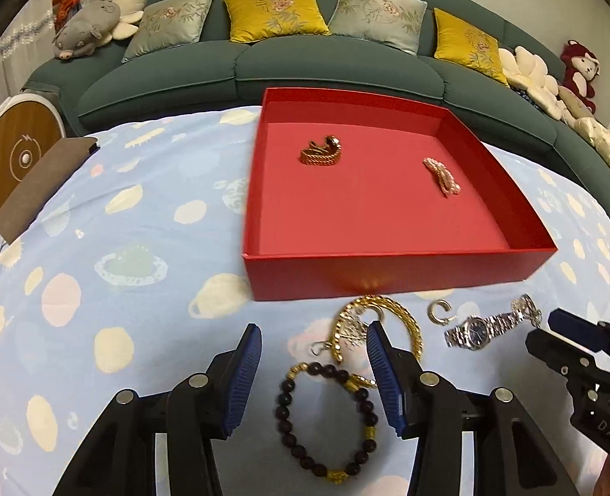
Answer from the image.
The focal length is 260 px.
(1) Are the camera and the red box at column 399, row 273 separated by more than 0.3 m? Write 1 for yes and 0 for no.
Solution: 0
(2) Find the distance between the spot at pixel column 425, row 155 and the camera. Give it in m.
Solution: 0.282 m
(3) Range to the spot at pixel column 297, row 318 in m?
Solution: 0.157 m
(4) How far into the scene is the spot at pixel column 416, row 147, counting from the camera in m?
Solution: 0.291 m
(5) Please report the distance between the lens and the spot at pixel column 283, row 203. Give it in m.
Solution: 0.213 m
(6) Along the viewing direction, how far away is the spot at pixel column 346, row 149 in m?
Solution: 0.272 m
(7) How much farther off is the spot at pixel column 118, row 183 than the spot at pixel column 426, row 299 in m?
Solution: 0.060 m
